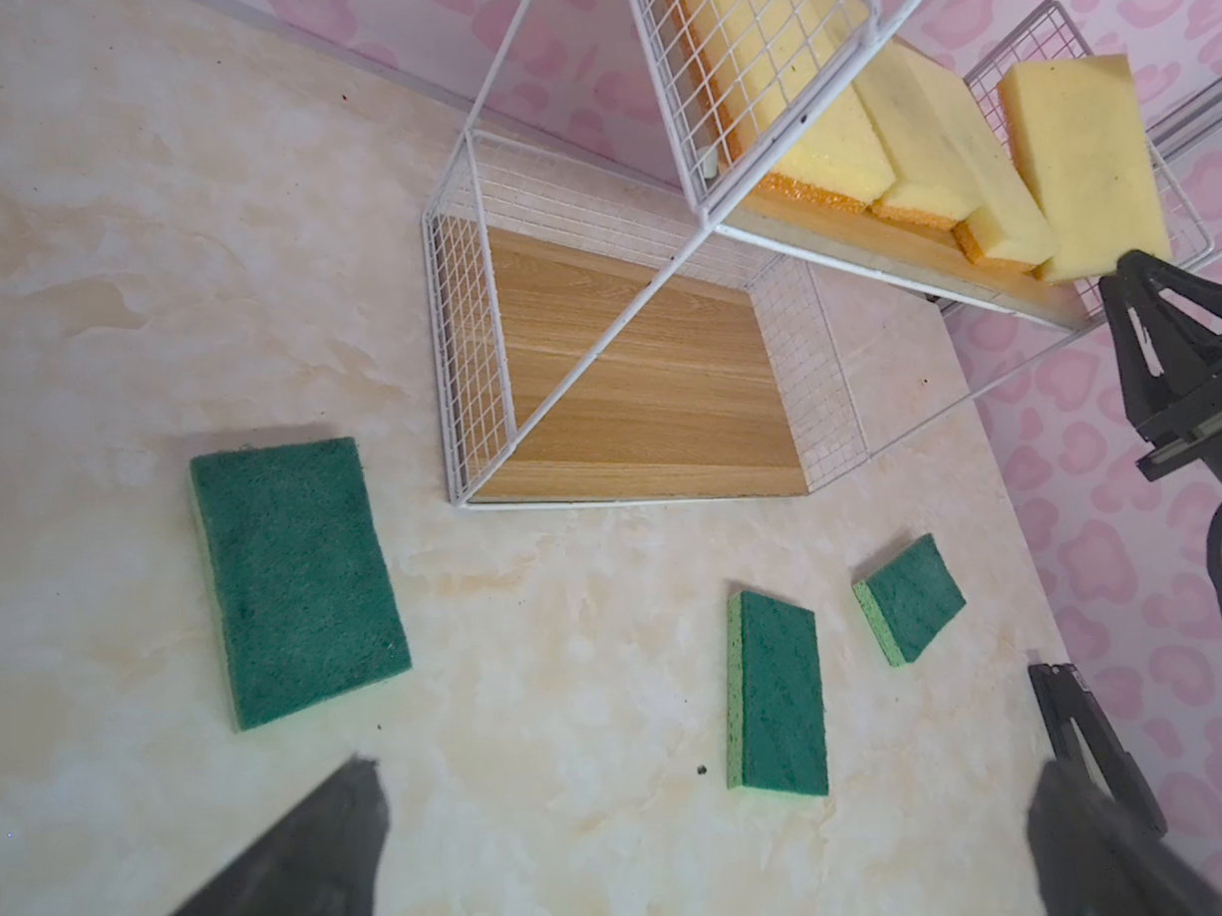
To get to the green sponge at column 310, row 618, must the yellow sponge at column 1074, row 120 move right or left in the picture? left
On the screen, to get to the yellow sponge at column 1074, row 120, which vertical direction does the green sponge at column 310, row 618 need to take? up
